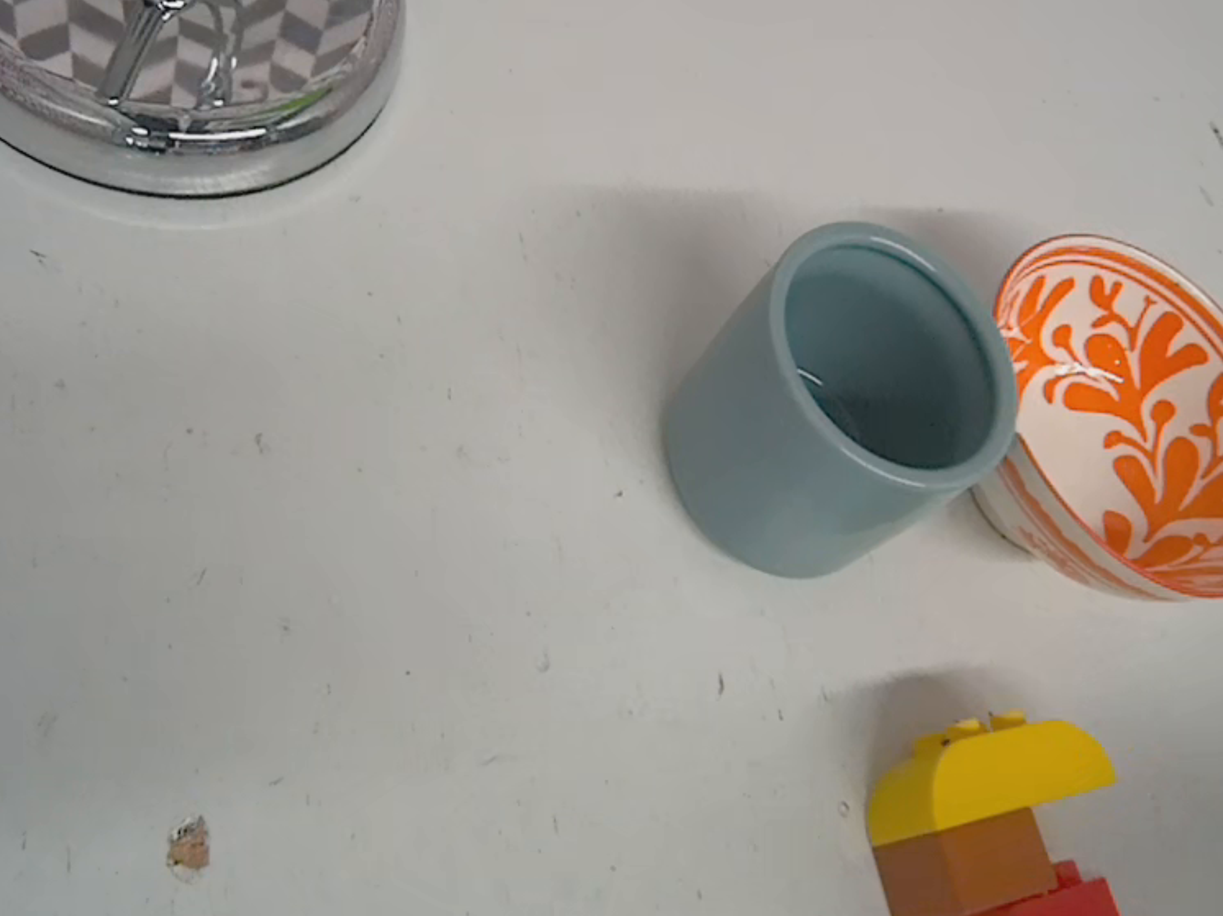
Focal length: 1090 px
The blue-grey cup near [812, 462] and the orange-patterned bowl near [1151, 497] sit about 16.7 cm from each other.
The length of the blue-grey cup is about 9.8 cm.
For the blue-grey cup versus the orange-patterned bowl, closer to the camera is the blue-grey cup.
